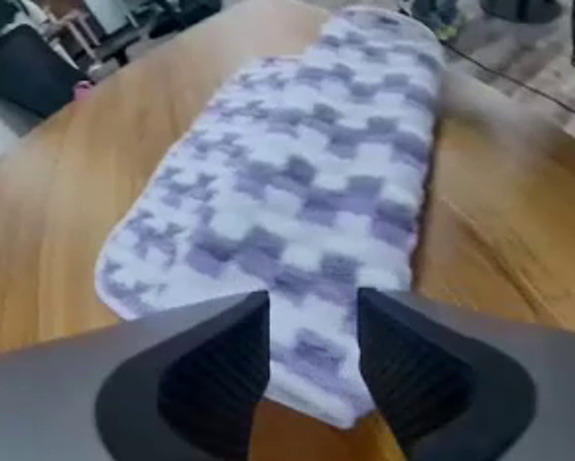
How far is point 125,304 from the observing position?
251 millimetres

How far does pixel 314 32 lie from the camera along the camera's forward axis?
14.92 inches

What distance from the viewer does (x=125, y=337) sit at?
0.072 metres

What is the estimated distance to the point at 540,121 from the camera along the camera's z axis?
0.199 m

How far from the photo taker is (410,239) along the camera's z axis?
0.195 meters

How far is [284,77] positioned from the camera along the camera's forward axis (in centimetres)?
33.0

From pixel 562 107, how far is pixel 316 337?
1546mm

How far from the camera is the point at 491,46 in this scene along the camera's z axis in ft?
4.062

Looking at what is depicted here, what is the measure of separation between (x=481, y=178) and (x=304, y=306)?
0.163 metres

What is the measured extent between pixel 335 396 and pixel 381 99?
0.754ft

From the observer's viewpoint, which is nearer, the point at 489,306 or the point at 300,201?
the point at 489,306

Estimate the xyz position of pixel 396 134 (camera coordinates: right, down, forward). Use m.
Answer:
(0.088, -0.074, 0.217)

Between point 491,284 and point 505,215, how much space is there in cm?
5.3

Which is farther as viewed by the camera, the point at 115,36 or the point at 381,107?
the point at 115,36

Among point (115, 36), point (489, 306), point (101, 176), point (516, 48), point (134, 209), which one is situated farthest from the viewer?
point (115, 36)

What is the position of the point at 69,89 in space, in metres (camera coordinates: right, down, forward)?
(-0.940, -0.533, 1.007)

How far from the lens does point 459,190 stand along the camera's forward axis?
0.202 meters
